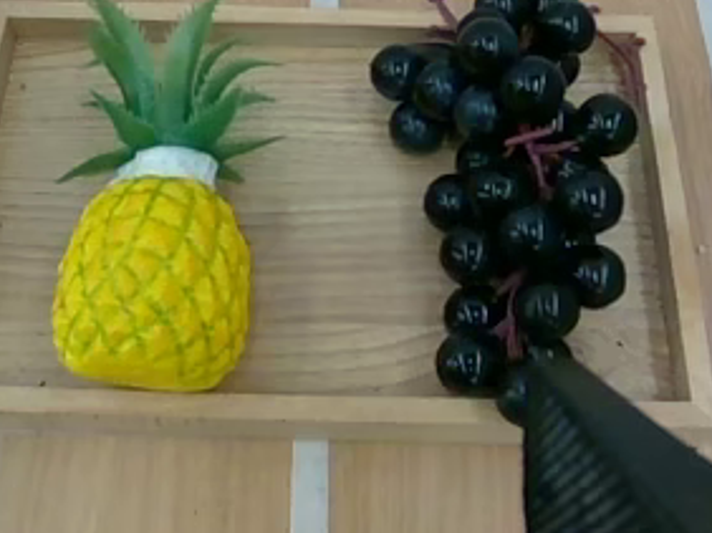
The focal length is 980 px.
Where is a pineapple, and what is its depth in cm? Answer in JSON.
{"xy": [150, 301], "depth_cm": 27.8}
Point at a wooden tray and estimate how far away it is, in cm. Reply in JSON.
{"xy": [352, 286], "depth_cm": 34.1}
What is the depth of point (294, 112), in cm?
37.5
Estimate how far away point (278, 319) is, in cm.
33.4
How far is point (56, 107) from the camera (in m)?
0.376
